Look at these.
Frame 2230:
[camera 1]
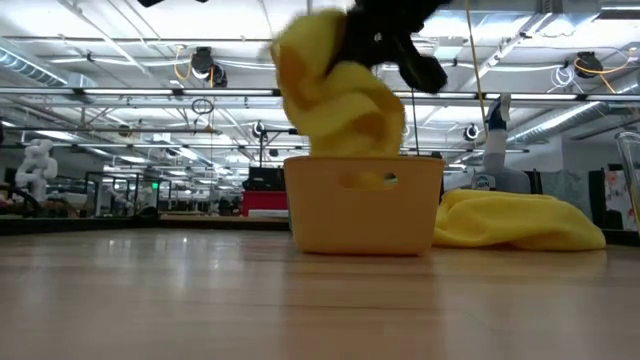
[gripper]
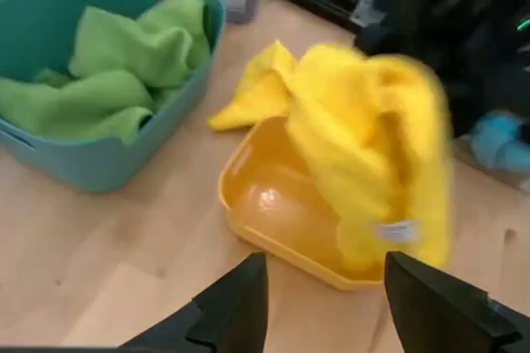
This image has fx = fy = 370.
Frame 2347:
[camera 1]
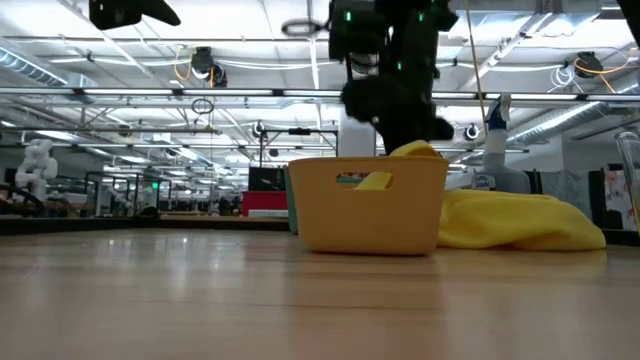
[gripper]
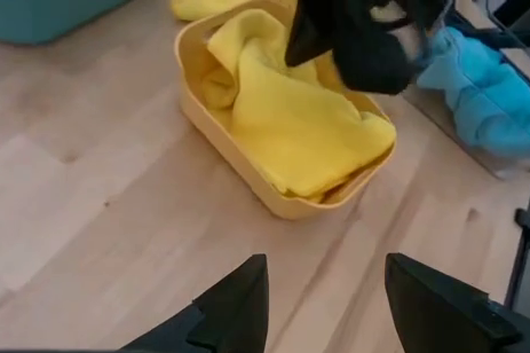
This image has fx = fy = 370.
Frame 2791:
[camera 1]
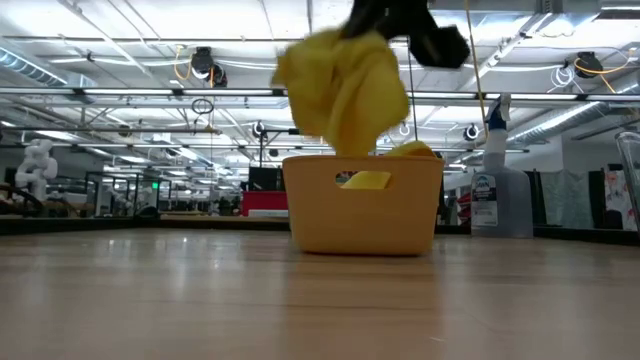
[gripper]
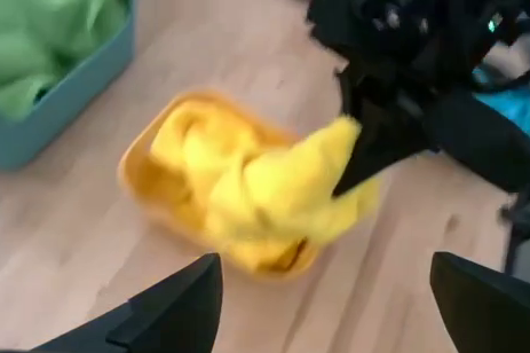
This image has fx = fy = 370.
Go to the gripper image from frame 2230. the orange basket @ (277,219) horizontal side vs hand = left
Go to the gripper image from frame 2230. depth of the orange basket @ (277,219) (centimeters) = 45
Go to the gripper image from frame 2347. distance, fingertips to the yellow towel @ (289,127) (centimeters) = 25
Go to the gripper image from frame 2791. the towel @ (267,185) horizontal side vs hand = left
